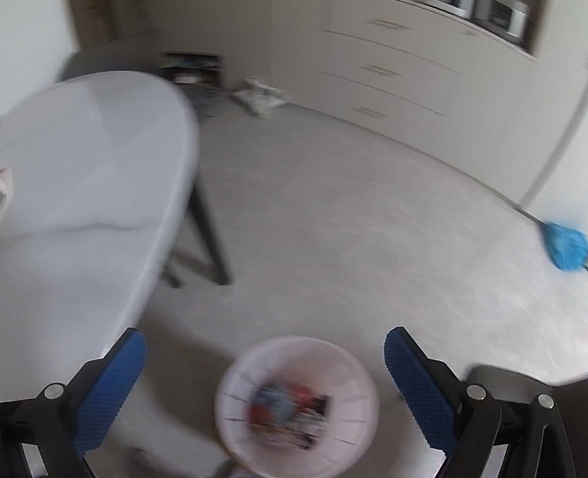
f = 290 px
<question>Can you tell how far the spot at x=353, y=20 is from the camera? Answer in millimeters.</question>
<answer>The depth is 1272 mm.</answer>
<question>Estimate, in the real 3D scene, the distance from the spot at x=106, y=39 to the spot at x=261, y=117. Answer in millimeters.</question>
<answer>Around 2002 mm.</answer>
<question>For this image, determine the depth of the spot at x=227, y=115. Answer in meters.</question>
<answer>About 1.850 m from the camera.</answer>
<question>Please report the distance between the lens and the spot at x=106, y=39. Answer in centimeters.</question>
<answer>Around 192.7 cm.</answer>
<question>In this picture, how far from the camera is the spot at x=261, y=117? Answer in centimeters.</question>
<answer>183.6 cm from the camera.</answer>
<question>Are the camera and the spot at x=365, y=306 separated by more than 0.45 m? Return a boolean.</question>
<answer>True</answer>
